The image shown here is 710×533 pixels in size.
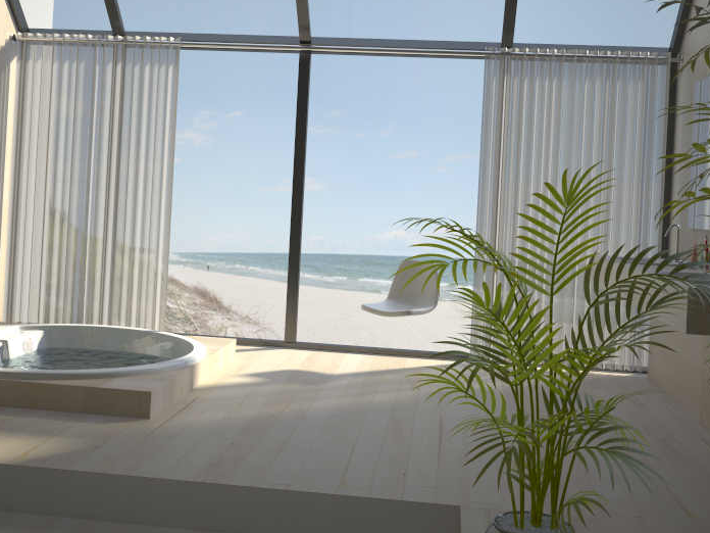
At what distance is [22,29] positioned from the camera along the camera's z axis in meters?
6.30

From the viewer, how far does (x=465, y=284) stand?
1635 cm

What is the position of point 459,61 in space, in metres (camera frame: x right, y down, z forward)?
(1.89, -3.69, 16.12)

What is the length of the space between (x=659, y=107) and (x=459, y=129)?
10439mm

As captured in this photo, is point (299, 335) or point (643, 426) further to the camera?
point (299, 335)

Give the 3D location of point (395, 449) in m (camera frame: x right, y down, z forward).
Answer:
(0.17, 0.77, 3.88)

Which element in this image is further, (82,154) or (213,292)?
(213,292)

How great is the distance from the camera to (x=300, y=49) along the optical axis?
602 cm

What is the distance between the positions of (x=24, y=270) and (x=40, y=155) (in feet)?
2.66

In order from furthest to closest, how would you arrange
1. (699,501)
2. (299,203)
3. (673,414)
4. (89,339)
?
1. (299,203)
2. (89,339)
3. (673,414)
4. (699,501)

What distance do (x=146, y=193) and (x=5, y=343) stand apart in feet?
4.78

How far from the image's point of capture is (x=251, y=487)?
10.8 feet

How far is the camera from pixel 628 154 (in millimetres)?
5886

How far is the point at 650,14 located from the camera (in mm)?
15229

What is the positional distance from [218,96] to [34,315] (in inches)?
401

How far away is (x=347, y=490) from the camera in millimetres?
3307

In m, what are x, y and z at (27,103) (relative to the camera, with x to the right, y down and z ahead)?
(-2.32, -1.15, 6.28)

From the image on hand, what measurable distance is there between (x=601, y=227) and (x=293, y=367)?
2202 mm

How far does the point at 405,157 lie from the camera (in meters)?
16.3

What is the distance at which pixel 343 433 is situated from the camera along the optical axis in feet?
13.4

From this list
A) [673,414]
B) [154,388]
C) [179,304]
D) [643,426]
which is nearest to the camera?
[154,388]

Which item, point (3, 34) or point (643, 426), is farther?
point (3, 34)

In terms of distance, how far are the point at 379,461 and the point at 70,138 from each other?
3708 millimetres
